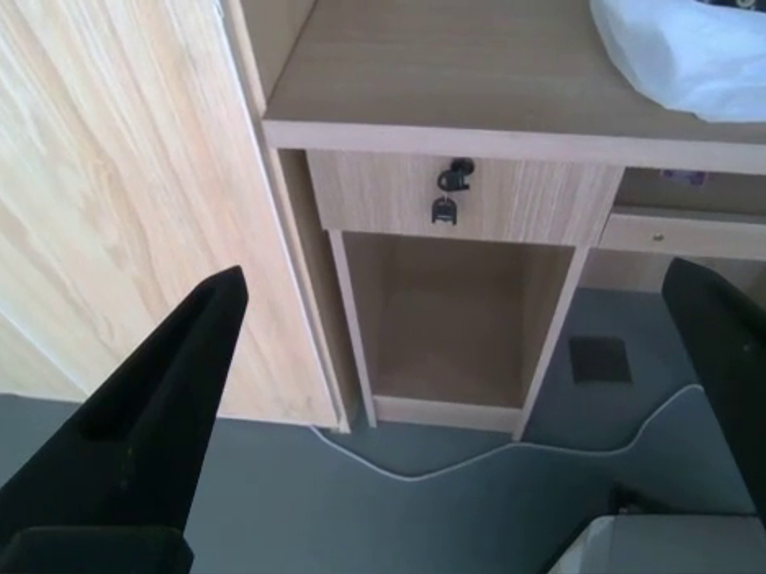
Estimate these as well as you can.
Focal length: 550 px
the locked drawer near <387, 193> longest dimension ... 286 millimeters
